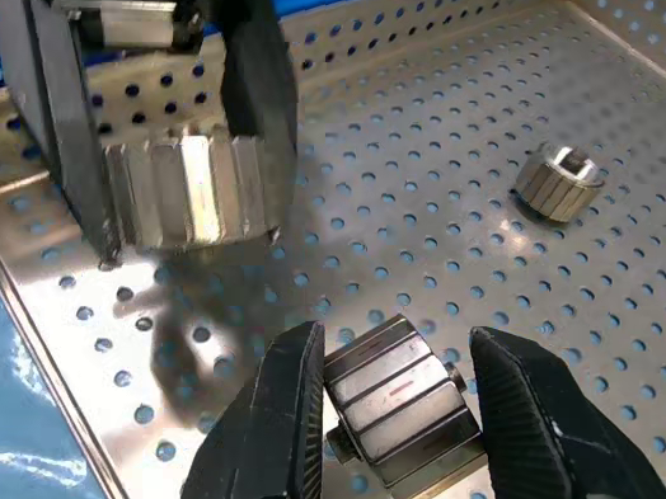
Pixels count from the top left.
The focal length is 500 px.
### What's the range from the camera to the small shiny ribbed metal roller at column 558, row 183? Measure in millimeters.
Its depth is about 220 millimeters.

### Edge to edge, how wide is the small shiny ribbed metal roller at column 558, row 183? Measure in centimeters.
roughly 3.3 centimeters

